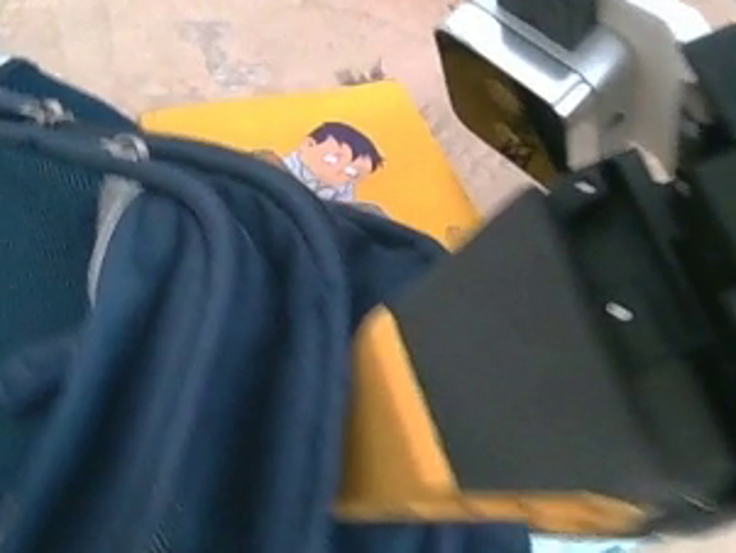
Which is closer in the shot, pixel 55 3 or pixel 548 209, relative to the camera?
pixel 548 209

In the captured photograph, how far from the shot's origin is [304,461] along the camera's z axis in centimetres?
17.1

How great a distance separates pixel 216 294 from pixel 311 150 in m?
0.31

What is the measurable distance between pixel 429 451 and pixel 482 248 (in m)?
0.04

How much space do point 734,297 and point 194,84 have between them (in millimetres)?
411

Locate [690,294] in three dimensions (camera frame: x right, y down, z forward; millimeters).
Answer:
(56, 3, 167)

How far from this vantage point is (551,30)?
209mm

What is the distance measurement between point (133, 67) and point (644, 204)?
387 mm

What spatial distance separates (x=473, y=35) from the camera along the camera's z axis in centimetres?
21.8

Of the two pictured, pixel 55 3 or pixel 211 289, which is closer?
pixel 211 289

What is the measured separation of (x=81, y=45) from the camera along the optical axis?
0.51 meters

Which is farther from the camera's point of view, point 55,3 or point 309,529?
point 55,3

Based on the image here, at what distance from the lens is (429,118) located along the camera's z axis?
1.786 feet

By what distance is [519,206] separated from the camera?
179 mm

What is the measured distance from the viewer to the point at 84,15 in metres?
0.52

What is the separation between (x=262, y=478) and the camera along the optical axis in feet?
0.57

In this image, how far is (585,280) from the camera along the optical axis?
0.17 meters

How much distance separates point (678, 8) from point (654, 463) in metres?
0.10

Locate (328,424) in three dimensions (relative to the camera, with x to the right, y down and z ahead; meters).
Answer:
(-0.007, 0.027, 0.174)

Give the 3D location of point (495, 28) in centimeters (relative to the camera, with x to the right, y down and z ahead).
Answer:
(2.8, -5.5, 21.7)

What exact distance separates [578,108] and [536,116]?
0.01 m
